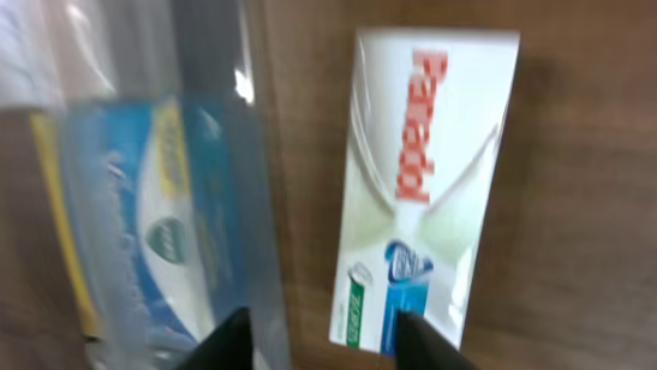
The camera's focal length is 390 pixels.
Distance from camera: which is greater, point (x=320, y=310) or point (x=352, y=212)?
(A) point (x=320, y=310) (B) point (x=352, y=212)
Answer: (A) point (x=320, y=310)
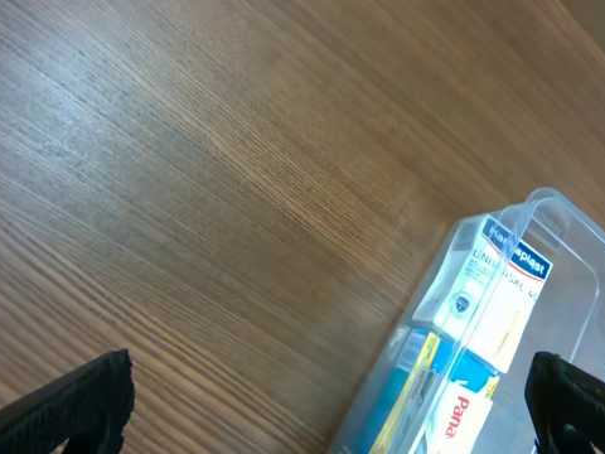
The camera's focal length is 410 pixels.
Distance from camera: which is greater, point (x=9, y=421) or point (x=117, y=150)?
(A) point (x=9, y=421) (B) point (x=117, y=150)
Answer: (B) point (x=117, y=150)
